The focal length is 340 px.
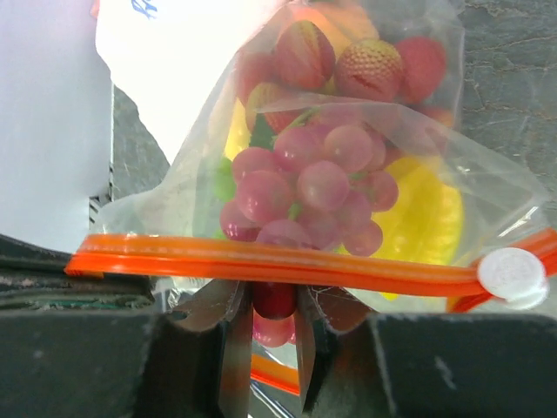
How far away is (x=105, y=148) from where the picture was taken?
0.60m

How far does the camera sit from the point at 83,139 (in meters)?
0.60

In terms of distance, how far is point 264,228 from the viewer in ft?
0.37

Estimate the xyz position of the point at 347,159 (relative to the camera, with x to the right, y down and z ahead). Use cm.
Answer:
(2.5, -1.8, 12.2)

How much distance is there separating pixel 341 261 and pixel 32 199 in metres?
0.65

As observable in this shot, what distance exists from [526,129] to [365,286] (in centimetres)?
19.1

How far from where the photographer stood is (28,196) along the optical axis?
0.57 m

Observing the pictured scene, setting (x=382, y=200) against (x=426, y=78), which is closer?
(x=382, y=200)

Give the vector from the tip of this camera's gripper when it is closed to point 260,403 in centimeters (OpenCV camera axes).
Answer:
(-2.1, 23.2, 28.5)

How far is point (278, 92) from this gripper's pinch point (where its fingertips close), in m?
0.08

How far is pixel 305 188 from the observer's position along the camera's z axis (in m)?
0.12

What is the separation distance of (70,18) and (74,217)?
0.34 metres

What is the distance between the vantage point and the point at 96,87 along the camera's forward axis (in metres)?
0.58

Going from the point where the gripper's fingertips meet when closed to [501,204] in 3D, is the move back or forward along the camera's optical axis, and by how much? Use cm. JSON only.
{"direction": "forward", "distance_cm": 7.7}

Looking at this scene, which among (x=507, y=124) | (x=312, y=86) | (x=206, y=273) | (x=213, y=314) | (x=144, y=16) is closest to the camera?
(x=213, y=314)

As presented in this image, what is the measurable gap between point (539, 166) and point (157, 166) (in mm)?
438

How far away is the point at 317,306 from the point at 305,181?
4.8 cm

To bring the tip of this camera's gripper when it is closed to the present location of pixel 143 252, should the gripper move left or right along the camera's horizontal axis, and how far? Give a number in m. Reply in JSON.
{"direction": "left", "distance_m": 0.038}

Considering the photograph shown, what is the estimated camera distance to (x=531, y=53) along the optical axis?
0.21m

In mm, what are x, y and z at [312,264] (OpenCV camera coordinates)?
(10, 16, 98)

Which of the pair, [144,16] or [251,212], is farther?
[144,16]

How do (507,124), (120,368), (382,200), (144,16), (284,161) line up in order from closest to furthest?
(120,368), (284,161), (382,200), (507,124), (144,16)

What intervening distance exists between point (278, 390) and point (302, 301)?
0.38 metres

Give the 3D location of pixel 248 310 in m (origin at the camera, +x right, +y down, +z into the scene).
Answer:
(-0.007, 0.024, 0.080)

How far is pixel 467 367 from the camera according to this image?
1.22 inches

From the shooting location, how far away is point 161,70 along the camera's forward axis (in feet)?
1.36

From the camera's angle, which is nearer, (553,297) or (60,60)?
(553,297)
